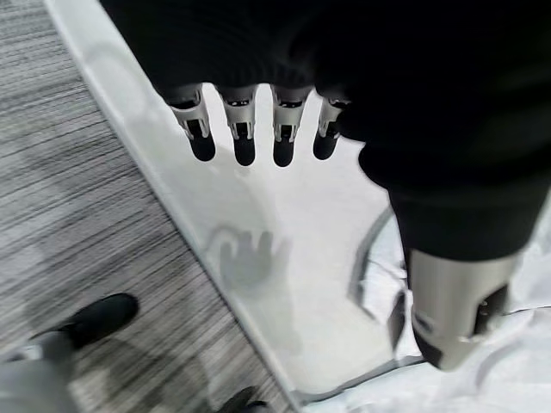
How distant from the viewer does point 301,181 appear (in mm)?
283

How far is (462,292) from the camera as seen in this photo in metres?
0.067

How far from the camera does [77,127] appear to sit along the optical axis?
1.749 ft

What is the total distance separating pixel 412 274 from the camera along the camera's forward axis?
0.254 ft

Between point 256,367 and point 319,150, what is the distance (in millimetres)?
646

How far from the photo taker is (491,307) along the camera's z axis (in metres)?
0.068

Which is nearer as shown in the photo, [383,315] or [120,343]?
[383,315]

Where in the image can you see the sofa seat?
(284,224)

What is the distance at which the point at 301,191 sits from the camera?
284 mm

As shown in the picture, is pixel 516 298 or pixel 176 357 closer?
pixel 516 298

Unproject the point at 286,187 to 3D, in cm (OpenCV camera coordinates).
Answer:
(0.5, -3.7, 28.0)

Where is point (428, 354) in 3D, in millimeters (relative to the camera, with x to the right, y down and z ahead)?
(48, 43, 88)

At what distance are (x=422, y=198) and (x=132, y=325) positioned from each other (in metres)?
0.619

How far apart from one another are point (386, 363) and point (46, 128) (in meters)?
0.690

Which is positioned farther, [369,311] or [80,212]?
[80,212]

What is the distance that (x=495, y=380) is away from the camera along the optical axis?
34.5 centimetres

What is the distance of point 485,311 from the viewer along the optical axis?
2.71 inches

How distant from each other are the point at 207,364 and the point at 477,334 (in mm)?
639
